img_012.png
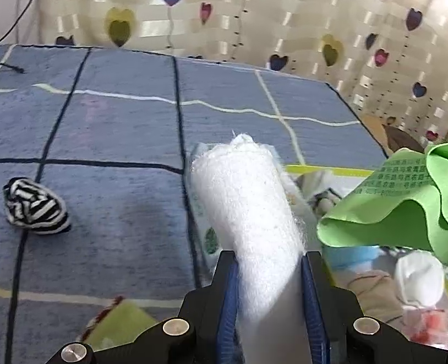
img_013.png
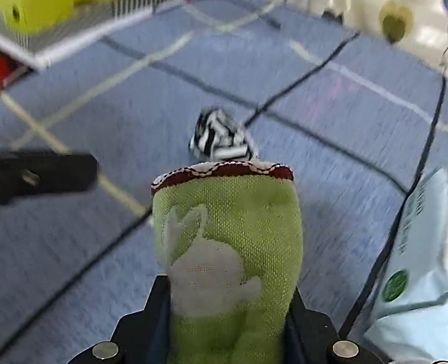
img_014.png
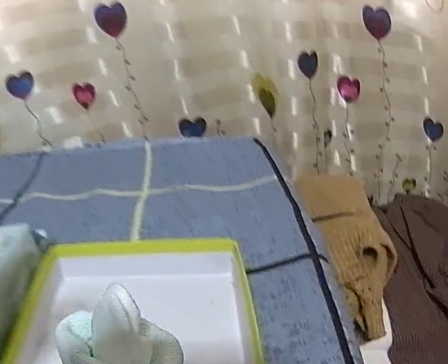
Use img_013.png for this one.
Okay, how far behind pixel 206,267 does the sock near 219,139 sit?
The sock near 219,139 sits 17.2cm further back.
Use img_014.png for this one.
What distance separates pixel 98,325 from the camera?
Approximately 10.4cm.
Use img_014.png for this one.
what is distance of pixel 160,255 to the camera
It's about 31.4cm away.
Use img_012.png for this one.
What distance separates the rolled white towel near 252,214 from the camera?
I'd estimate 12.0cm.
